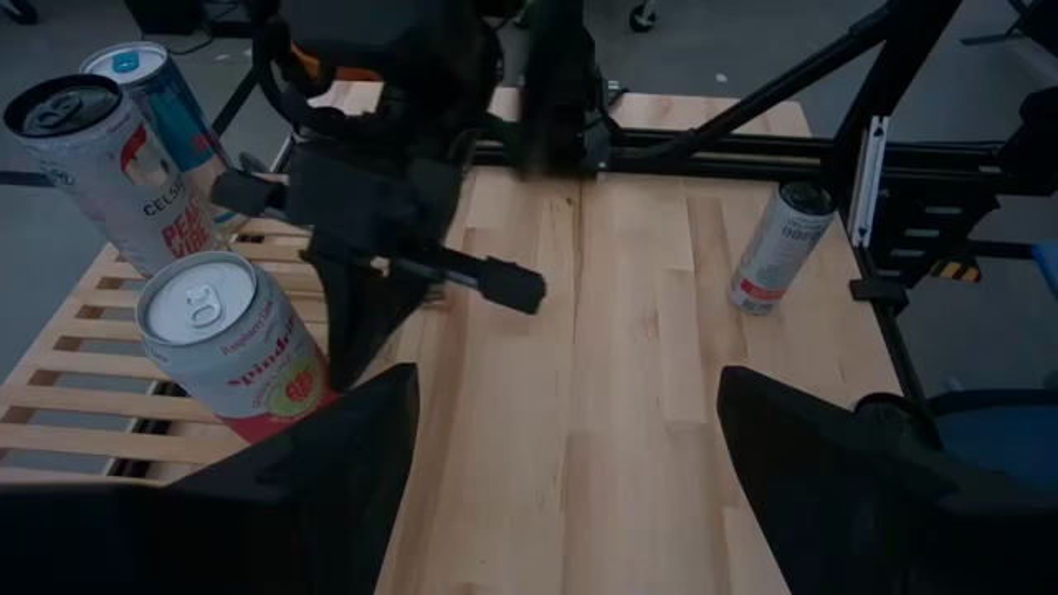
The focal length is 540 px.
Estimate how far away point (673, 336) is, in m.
0.57
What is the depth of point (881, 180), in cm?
69.3
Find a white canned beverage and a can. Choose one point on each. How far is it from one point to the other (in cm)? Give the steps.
White canned beverage: pixel (799, 214), depth ≈ 46.6 cm
Can: pixel (78, 126), depth ≈ 26.9 cm
Offset in the image plane ≈ 46.4 cm
Depth offset = 46.6 - 26.9 = 19.7 cm
Straight-line distance = sqrt(offset in the image plane^2 + depth offset^2) = sqrt(46.4^2 + 19.7^2) = 50.4 cm
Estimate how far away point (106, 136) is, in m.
0.28
